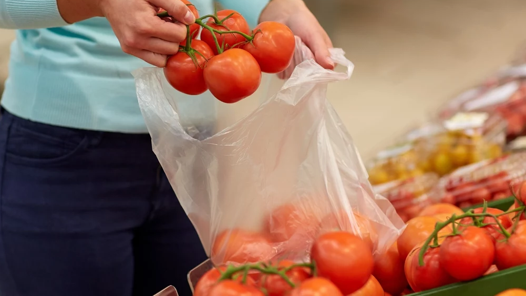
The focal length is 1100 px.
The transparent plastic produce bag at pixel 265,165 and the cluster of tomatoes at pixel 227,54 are 0.17 meters apart.
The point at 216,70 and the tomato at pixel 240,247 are 0.22 meters apart.
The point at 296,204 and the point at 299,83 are 0.15 meters apart.
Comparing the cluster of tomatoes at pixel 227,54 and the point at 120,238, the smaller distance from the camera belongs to the cluster of tomatoes at pixel 227,54.
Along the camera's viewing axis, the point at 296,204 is 1.32 meters out.
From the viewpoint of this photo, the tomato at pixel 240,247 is 1.29 meters away.
